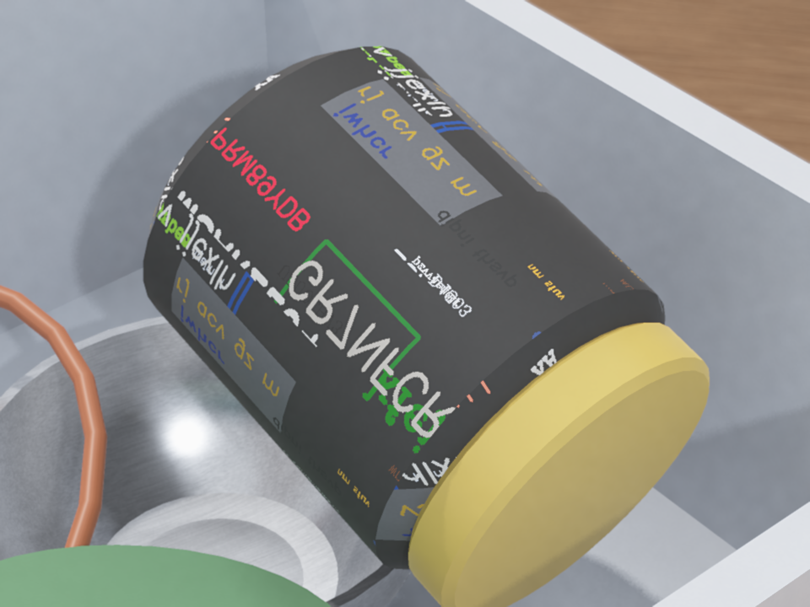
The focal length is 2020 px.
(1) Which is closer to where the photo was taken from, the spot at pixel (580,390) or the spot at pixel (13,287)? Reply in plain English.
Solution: That would be the spot at pixel (580,390).
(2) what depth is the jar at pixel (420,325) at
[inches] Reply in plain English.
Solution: Looks like 16.4 in.
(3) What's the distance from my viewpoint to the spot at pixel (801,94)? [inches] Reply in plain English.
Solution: Maybe 86.6 in.
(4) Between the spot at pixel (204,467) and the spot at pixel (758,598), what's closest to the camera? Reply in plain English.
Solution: The spot at pixel (758,598) is closer to the camera.
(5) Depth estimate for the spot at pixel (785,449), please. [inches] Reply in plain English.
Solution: That's 19.8 in.
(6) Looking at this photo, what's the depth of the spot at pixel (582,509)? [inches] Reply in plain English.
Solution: Roughly 17.6 in from the viewpoint.
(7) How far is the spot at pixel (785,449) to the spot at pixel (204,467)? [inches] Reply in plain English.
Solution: Straight line: 6.1 in.
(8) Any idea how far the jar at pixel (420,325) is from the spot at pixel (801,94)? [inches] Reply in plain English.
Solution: The distance is about 72.8 in.
